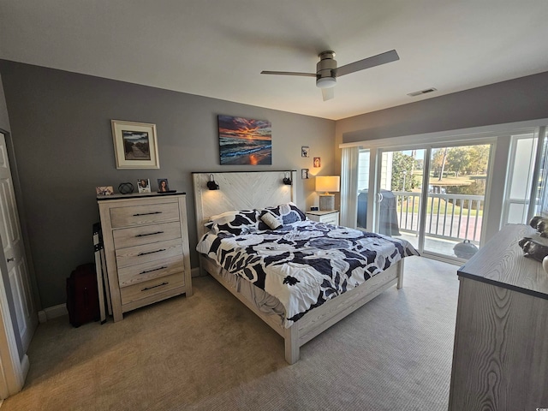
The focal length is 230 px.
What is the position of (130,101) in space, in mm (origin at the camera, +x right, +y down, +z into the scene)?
(-1701, -1234, 2717)

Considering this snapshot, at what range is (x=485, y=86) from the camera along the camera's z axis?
3.02 metres

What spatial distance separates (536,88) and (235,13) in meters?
3.52

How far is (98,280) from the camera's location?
89.9 inches

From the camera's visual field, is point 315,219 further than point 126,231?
Yes

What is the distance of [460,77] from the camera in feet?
8.99

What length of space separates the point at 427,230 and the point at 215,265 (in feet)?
12.1

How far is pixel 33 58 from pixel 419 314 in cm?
445

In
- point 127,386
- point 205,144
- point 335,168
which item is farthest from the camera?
point 335,168

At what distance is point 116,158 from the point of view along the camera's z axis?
2674 mm

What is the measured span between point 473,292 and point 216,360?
179 centimetres

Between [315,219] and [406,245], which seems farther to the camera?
[315,219]

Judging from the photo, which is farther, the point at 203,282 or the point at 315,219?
the point at 315,219

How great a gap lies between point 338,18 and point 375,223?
3.72m

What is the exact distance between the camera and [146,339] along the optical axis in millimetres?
2094

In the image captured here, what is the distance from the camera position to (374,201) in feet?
14.8

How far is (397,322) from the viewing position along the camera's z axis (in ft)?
7.39

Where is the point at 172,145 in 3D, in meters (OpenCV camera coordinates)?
(-1.35, -0.80, 3.04)

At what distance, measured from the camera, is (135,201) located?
93.2 inches

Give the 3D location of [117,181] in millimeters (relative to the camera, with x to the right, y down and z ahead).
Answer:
(-1844, -288, 2703)

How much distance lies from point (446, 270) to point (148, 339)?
154 inches

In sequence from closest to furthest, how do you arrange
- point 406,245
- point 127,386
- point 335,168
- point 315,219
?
1. point 127,386
2. point 406,245
3. point 315,219
4. point 335,168

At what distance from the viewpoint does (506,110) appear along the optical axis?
2906 millimetres
